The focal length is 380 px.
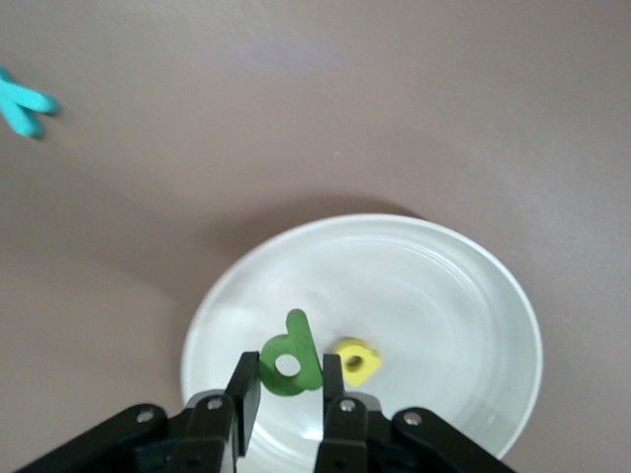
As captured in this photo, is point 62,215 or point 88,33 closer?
point 88,33

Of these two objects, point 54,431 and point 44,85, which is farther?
point 54,431

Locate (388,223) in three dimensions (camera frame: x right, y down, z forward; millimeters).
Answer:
(35, -7, 191)

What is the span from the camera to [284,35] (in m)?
0.187

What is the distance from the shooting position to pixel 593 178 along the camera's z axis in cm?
21.0

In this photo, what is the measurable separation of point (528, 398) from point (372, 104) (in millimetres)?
187

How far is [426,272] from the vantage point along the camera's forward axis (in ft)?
0.697

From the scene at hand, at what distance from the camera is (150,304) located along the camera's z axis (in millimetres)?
222

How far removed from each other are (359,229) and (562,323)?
14.7 centimetres

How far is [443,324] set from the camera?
0.224 meters

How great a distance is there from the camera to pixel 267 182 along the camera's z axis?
0.205 m

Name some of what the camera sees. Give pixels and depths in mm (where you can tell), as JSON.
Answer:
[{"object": "yellow rounded letter", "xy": [356, 363], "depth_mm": 228}, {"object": "beige plate", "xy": [462, 296], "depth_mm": 216}, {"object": "green rounded letter", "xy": [291, 367]}]

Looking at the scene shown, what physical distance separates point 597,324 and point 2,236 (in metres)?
0.354

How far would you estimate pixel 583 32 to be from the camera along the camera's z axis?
0.190 metres

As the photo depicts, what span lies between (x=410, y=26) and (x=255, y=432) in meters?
0.246

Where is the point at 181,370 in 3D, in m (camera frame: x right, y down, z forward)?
(-0.084, 0.082, 0.235)

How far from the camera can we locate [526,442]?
25.6 cm

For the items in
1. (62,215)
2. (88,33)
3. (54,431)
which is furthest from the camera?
(54,431)
